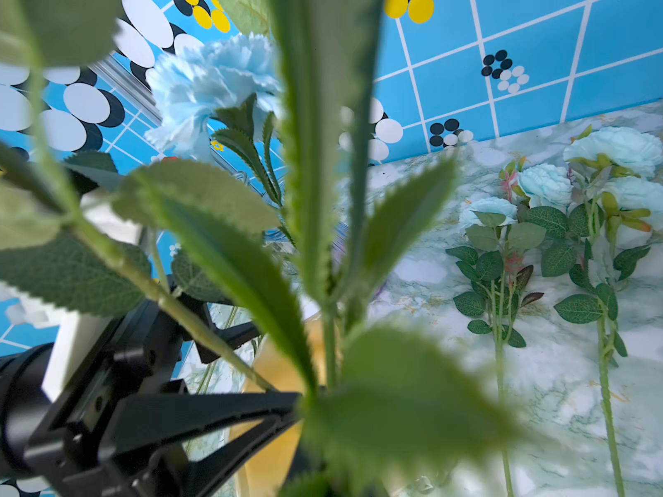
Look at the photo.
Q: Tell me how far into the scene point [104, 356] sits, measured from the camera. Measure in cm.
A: approximately 13.4 cm
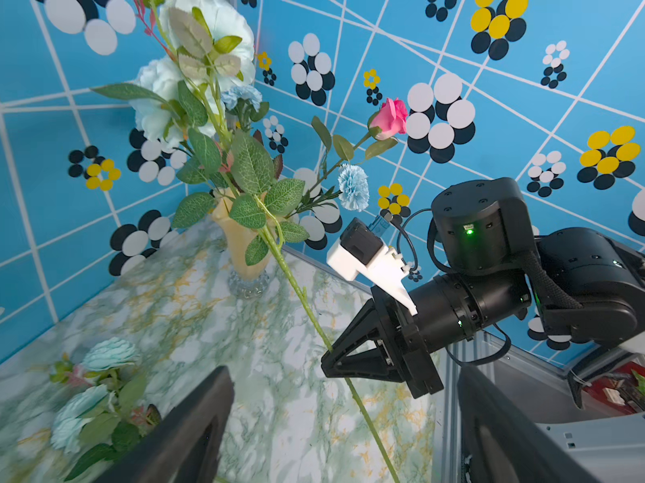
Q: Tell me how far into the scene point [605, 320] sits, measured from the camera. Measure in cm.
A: approximately 18.2 cm
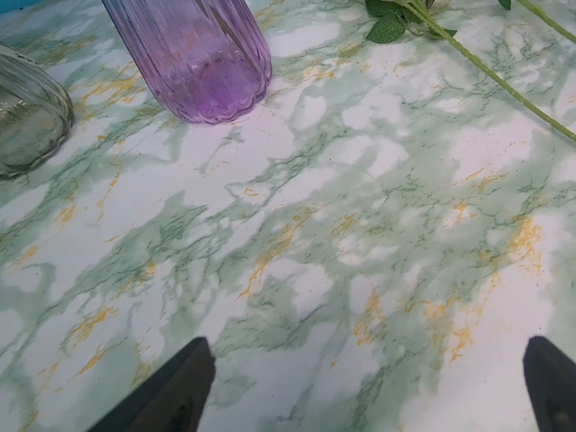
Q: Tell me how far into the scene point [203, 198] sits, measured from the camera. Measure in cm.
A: approximately 28.2 cm
